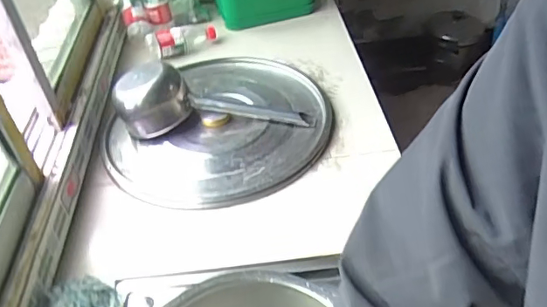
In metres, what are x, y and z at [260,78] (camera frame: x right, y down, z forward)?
(-0.028, -0.167, 1.108)

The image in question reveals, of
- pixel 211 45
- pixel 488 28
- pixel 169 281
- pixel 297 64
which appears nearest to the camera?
pixel 169 281

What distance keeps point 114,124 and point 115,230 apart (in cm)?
24.4

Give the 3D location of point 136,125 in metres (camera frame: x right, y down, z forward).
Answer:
(-0.268, -0.056, 0.984)

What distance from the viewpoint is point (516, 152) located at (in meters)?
0.237

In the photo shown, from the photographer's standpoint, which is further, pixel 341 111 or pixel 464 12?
pixel 464 12

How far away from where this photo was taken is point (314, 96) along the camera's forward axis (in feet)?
3.431

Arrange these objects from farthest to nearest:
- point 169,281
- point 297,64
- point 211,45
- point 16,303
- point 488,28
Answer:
1. point 488,28
2. point 211,45
3. point 297,64
4. point 169,281
5. point 16,303

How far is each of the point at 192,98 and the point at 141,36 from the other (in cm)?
36.3

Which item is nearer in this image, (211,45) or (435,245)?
(435,245)

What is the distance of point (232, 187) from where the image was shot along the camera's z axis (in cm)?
86.7

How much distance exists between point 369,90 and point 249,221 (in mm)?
390

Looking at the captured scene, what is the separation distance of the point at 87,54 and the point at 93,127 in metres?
0.209

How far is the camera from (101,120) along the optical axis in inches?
41.09

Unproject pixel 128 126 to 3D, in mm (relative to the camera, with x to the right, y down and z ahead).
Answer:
(-288, -53, 993)

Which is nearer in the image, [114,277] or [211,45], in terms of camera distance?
[114,277]

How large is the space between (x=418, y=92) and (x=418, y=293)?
211.6 cm

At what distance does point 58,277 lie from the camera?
86.2 cm

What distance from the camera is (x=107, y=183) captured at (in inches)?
35.60

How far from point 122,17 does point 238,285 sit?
0.884m

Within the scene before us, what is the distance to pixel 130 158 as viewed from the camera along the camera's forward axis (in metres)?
0.962

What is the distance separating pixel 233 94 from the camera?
1.070m

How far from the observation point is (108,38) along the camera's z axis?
3.930 ft
